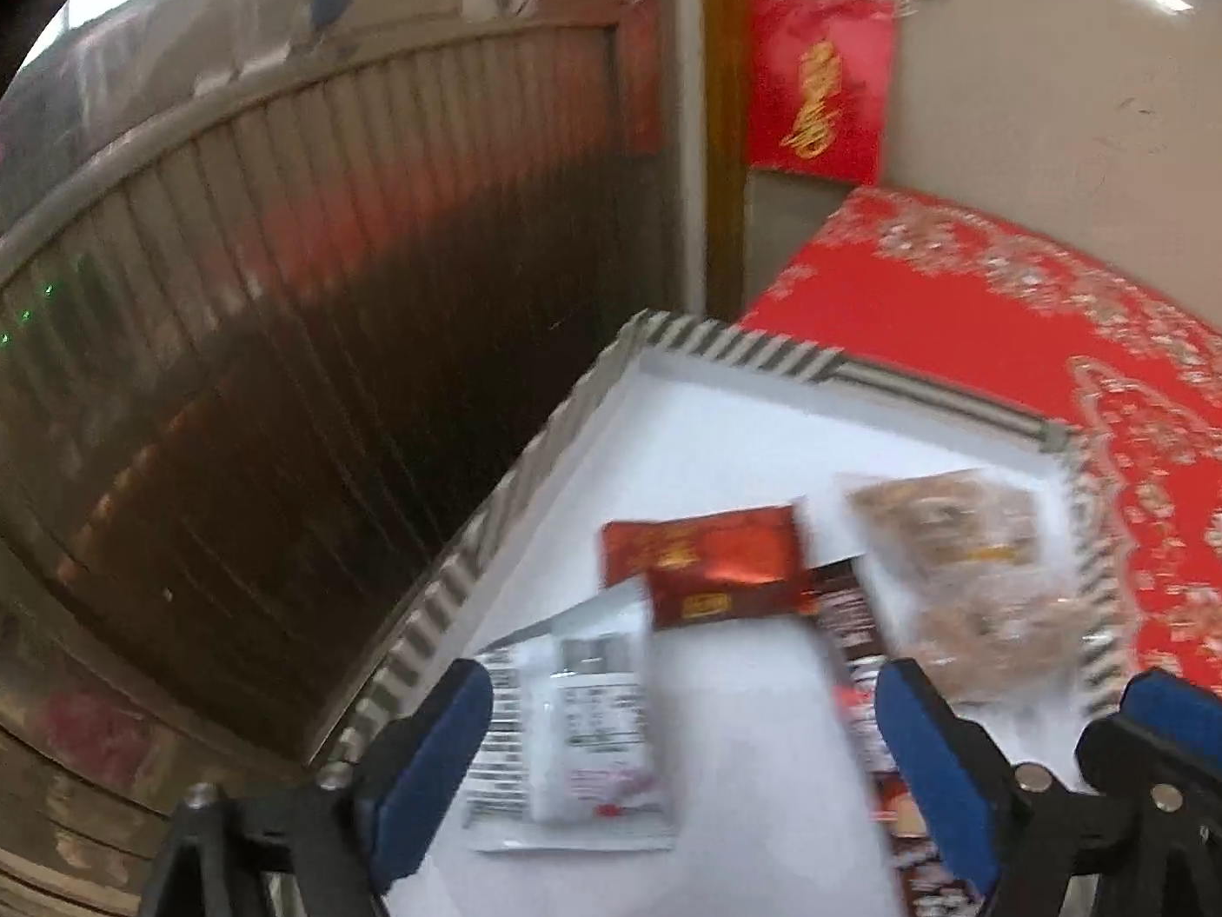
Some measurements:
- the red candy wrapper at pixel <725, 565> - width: 3.6 cm
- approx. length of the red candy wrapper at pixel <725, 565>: 6.9 cm
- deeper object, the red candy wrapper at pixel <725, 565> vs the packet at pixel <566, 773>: the red candy wrapper
